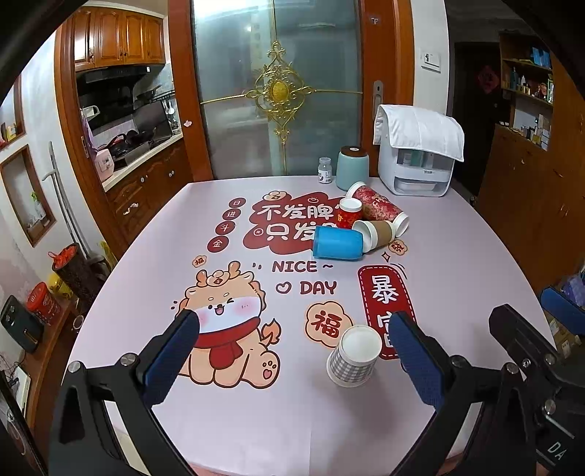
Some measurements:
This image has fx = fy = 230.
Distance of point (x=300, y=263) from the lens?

approx. 0.478 m

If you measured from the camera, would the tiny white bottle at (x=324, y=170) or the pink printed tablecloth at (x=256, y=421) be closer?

the pink printed tablecloth

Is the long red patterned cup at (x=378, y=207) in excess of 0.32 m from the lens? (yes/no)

yes

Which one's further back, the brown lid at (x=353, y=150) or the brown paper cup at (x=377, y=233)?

the brown lid

